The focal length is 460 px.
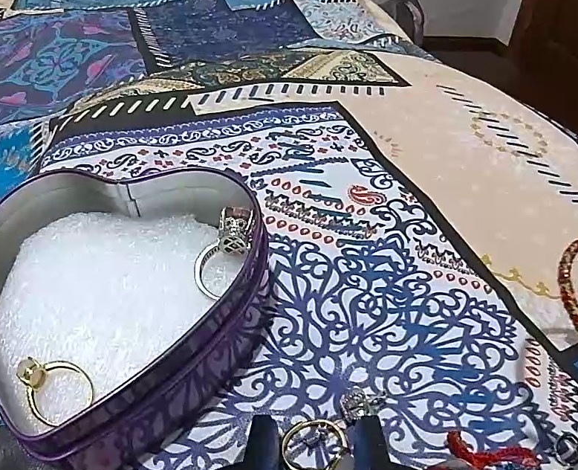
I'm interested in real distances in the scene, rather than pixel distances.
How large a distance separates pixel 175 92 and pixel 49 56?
0.291 metres

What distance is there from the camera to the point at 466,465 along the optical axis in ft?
0.350

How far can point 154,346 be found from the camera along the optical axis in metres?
0.114

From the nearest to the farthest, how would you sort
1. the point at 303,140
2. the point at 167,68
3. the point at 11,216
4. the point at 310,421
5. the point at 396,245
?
the point at 310,421 → the point at 11,216 → the point at 396,245 → the point at 303,140 → the point at 167,68

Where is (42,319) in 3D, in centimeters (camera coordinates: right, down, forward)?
(-7.6, 2.3, 12.4)

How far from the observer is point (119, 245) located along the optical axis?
0.144 m

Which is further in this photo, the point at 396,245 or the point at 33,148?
the point at 33,148

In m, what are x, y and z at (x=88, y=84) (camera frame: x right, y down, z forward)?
(-0.195, -0.153, 0.401)

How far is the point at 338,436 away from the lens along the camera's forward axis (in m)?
0.116

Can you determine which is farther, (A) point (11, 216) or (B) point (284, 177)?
(B) point (284, 177)

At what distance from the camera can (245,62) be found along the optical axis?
1.014 feet

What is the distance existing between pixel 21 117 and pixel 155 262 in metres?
0.299

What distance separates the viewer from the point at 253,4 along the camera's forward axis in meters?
0.575

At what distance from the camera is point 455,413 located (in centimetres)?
12.0

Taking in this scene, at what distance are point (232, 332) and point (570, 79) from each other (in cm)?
195.2

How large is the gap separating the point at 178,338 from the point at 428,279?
0.320 feet

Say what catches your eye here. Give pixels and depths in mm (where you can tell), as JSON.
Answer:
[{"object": "purple heart-shaped tin", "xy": [200, 373], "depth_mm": 117}, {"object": "small dark bead", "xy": [566, 449], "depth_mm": 106}, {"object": "silver ring", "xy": [231, 244]}, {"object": "gold ring", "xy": [59, 388]}]

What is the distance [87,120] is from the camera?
0.227m
